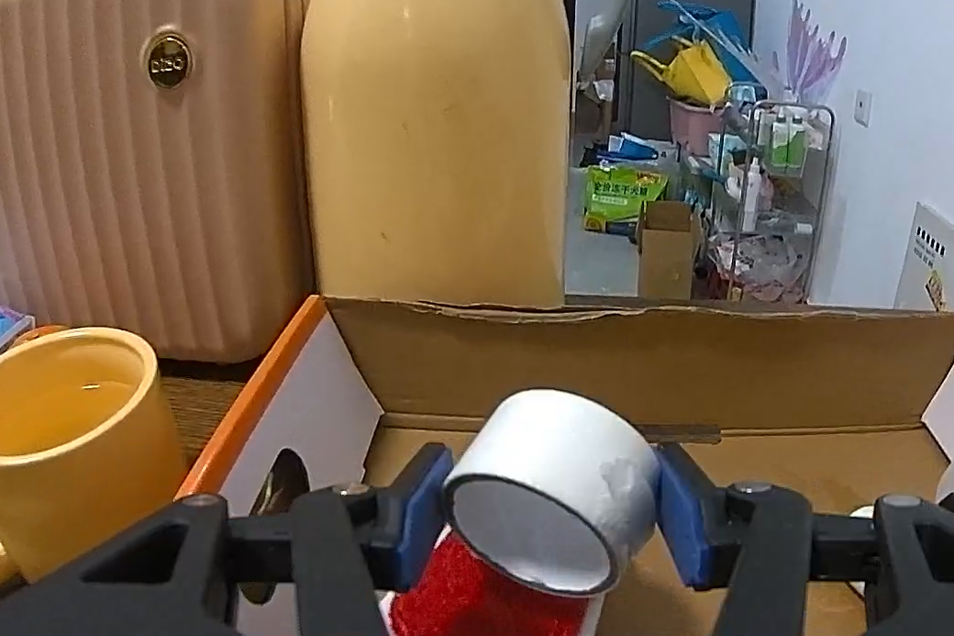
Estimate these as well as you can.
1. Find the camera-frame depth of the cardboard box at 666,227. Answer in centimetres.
About 206.0 centimetres.
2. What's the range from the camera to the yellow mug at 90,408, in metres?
About 0.248 metres.
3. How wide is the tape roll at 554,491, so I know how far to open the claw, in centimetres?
About 3.9 centimetres.
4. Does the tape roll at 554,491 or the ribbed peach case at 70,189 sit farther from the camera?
The ribbed peach case.
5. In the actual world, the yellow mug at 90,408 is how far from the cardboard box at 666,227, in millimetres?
About 1907 millimetres.
